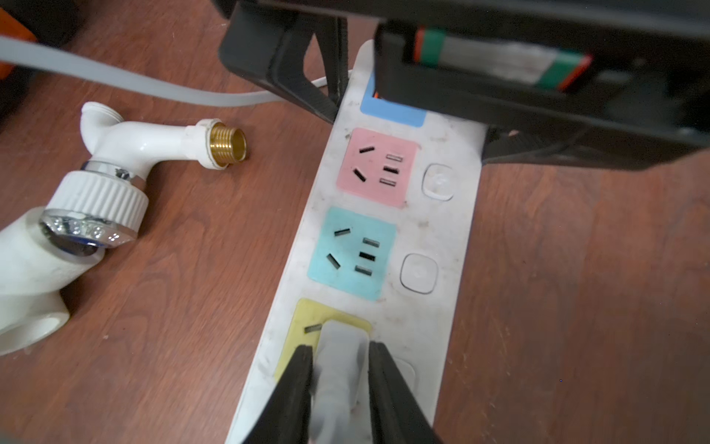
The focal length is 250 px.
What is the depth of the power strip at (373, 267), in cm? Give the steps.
Physical size: about 7.6 cm
Endpoints: (294, 240), (457, 296)
Size in the image = sqrt((457 - 294)^2 + (296 - 240)^2) = 172 px
Distance from the camera = focal length * physical size / size in the image = 250 * 7.6 / 172 = 11.0 cm
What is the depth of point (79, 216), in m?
0.12
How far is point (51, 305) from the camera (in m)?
0.13
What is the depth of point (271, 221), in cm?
14.9
